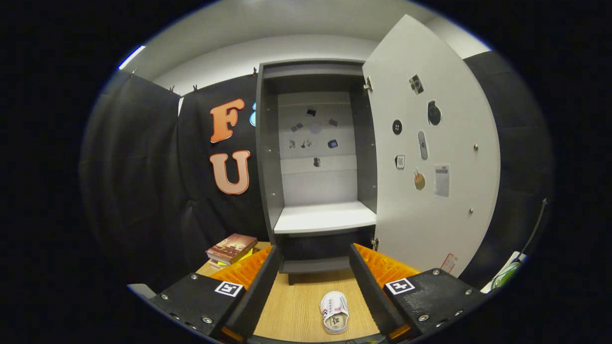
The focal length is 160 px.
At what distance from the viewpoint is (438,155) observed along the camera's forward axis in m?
0.203

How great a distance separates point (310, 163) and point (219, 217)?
0.697 m

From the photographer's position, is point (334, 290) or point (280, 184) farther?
point (280, 184)

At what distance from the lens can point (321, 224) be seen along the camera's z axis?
1.555 ft

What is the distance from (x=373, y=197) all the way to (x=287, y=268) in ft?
1.386

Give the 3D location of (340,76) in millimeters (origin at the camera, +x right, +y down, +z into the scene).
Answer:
(116, -388, 473)

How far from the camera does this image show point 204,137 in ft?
2.723

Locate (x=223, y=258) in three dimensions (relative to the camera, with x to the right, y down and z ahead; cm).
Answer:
(-35.0, 40.1, 52.6)

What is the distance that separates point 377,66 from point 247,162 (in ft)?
2.528

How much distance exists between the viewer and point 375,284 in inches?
2.72

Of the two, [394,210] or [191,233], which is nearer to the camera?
[394,210]

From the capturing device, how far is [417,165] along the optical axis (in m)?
0.264

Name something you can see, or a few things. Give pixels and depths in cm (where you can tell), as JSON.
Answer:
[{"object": "single white shoe", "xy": [333, 311]}, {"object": "wooden desk", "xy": [301, 303]}, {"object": "back panel", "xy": [315, 138], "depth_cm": 72.4}, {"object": "tall cabinet", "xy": [315, 158], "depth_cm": 72.4}, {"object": "door", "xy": [430, 158], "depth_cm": 22.4}, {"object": "pale shelf", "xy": [324, 216], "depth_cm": 54.2}]

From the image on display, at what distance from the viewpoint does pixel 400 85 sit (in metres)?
0.266

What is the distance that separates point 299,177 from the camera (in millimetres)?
727

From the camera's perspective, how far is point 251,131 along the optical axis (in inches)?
32.07

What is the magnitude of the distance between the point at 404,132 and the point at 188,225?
1175mm

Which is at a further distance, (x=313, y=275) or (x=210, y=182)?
(x=210, y=182)
